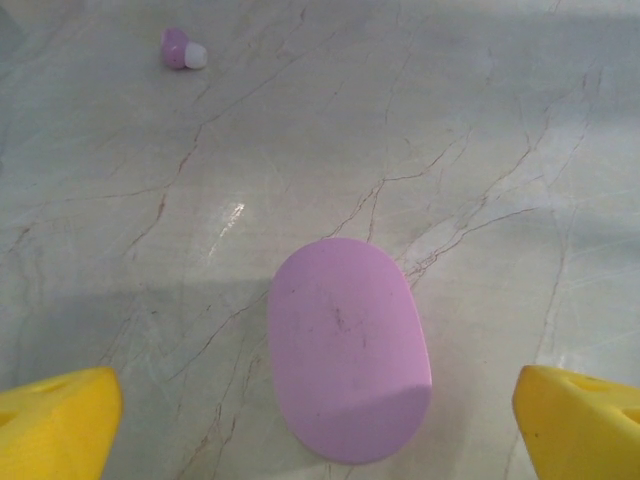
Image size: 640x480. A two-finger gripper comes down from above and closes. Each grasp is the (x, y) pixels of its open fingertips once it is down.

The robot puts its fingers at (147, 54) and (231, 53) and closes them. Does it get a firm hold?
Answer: Yes

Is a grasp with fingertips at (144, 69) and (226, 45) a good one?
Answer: Yes

